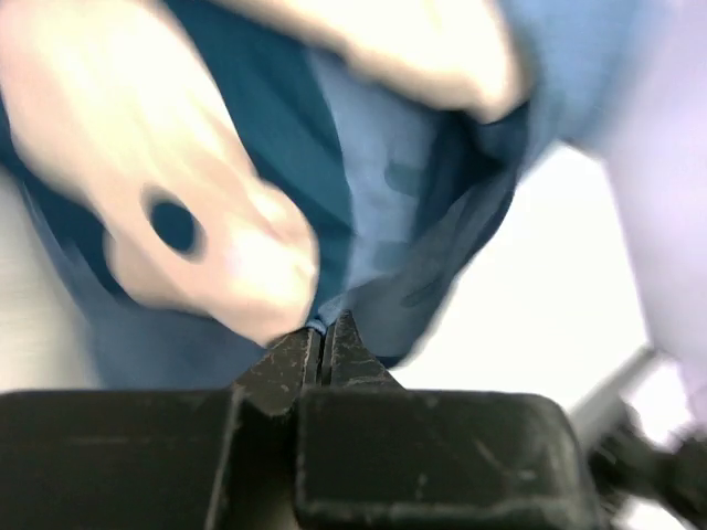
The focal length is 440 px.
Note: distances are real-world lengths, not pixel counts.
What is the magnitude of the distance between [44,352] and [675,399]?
81.2 centimetres

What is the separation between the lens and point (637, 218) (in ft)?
2.184

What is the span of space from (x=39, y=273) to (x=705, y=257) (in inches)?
30.73

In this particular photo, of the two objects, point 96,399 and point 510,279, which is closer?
point 96,399

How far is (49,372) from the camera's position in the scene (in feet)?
0.660

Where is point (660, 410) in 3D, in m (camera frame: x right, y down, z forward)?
(0.456, 0.205, 0.622)

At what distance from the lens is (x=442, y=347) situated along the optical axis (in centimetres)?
36.9

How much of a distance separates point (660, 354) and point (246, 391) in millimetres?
783

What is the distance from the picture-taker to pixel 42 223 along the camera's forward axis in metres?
0.203

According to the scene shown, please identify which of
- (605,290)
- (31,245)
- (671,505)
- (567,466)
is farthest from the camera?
(605,290)

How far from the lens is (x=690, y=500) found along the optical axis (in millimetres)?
406

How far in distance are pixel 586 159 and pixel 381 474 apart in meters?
0.712

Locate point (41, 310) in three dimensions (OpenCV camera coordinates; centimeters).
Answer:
(-14.4, 2.0, 20.3)

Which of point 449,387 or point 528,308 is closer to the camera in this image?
point 449,387

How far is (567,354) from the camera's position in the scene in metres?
0.495

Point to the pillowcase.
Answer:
[387, 199]

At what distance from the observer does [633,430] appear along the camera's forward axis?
55.1 cm

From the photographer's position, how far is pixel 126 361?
20.6cm
